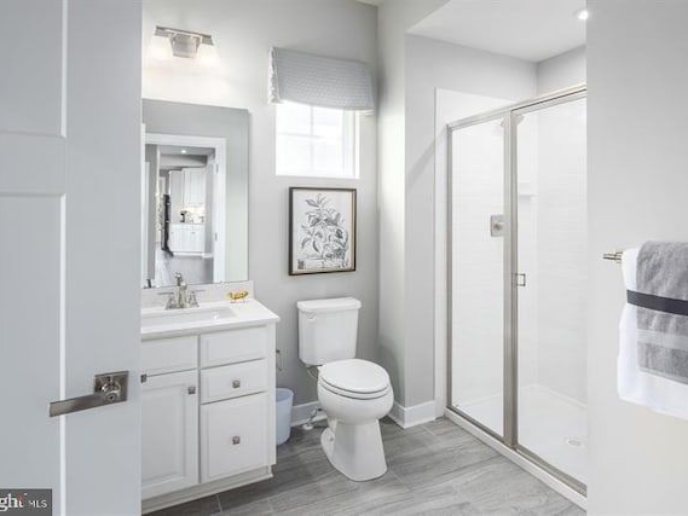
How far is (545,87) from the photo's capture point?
123 inches

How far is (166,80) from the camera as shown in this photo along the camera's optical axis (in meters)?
2.40

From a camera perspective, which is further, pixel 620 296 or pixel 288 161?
pixel 288 161

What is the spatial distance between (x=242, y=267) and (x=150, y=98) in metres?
1.07

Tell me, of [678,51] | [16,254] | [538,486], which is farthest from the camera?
[538,486]

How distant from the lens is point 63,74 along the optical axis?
0.89 metres

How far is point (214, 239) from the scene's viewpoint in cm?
253

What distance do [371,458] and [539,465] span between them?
870mm

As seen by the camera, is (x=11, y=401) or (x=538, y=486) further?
(x=538, y=486)

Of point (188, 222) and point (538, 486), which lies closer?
point (538, 486)

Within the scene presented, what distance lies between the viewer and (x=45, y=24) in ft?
2.85

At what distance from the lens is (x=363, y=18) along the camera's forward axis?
2.92 metres

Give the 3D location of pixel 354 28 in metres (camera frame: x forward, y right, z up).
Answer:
(2.89, 0.08, 1.57)

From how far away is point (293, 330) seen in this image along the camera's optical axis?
9.14 feet

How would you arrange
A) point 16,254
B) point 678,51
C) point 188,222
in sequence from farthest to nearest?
point 188,222 → point 678,51 → point 16,254

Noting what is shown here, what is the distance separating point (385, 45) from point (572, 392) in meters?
2.55

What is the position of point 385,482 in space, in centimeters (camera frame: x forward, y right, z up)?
(215, 21, -114)

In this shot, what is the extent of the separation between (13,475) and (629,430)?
5.86ft

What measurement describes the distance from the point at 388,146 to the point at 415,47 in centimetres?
63

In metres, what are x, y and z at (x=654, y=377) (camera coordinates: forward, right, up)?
(1.25, 0.94, -0.36)

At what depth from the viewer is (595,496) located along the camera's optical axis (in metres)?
1.59

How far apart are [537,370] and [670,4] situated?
191 centimetres

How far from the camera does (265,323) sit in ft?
6.94
